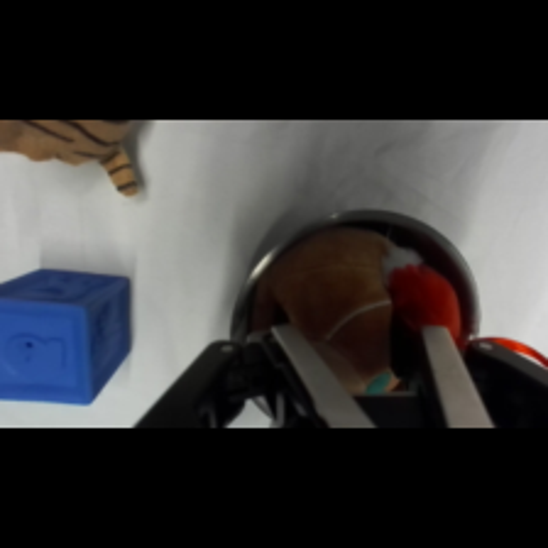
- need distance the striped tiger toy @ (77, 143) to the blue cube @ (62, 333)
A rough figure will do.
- 3 inches
